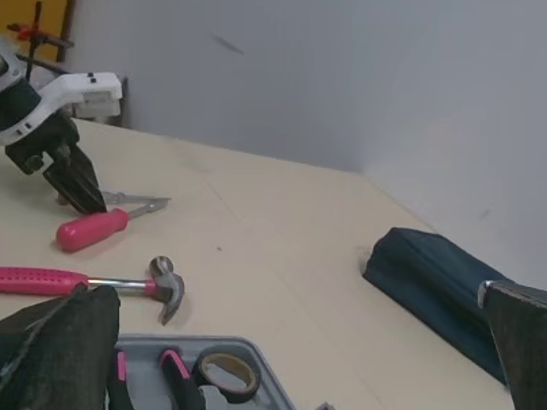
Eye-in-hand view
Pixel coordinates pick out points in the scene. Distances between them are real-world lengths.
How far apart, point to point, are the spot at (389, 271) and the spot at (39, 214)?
That's roughly 366 millimetres.
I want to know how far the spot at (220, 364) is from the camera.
Estimated at 348 millimetres.
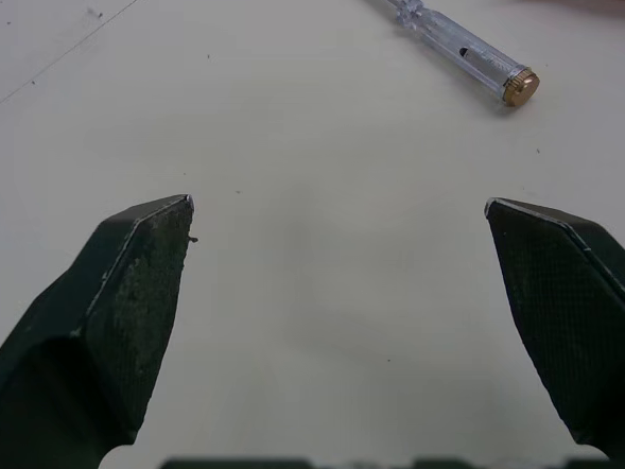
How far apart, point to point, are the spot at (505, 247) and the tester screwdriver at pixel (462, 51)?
That's roughly 118 millimetres.
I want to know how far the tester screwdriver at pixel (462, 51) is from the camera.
Estimated at 174 millimetres.
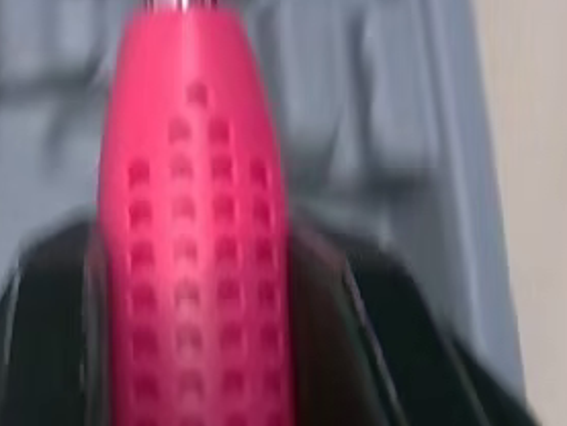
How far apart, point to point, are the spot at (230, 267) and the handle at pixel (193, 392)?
That's roughly 13 millimetres.
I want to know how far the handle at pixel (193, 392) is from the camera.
Estimated at 78 millimetres.
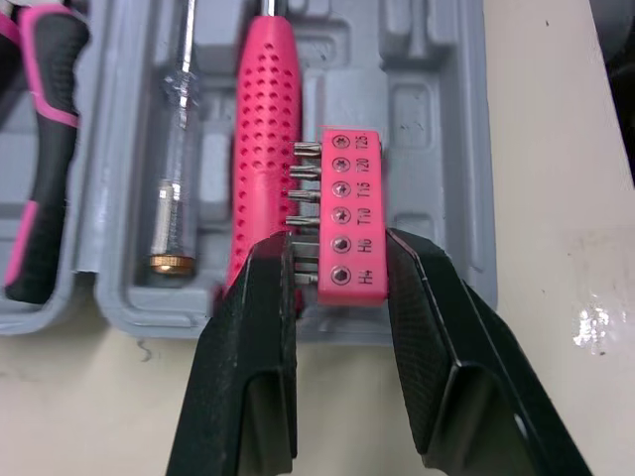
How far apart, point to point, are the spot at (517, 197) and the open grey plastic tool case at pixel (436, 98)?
That's roughly 45 millimetres.
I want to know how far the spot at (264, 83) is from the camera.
Estimated at 123 millimetres.
